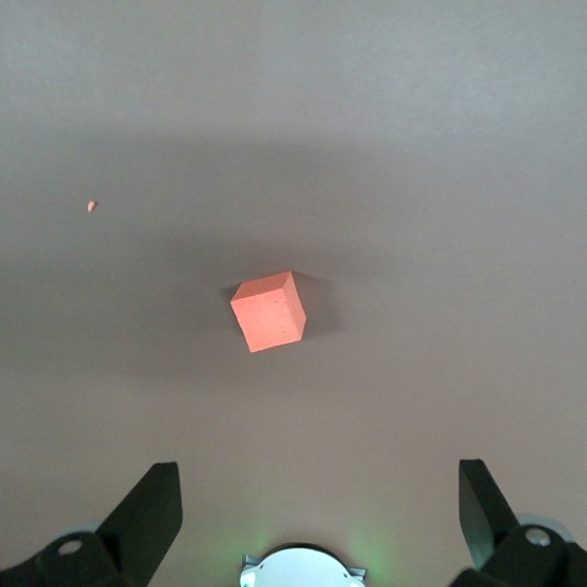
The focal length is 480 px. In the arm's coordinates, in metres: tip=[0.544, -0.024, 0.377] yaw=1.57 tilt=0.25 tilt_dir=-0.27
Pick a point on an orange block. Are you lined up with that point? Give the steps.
Orange block: pixel (265, 305)
Spot straight below the gripper: (360, 230)
Gap right in the image ≈ -0.095 m
Gap up in the image ≈ -0.066 m
Image right, in the arm's axes = (cos(yaw), sin(yaw)) = (cos(1.57), sin(1.57)) = (0.001, 1.000)
Image up, in the arm's axes = (-sin(yaw), cos(yaw)) = (-1.000, 0.001)
Move = gap right × image right + gap up × image up = -0.095 × (0.001, 1.000) + (-0.066) × (-1.000, 0.001) = (0.066, -0.095) m
New position = tip + move = (0.544, -0.024) + (0.066, -0.095) = (0.610, -0.119) m
Length of the move = √(0.066² + (-0.095)²) = 0.116 m
Lined up (within 0.02 m)? 0.116 ≥ 0.02, so no
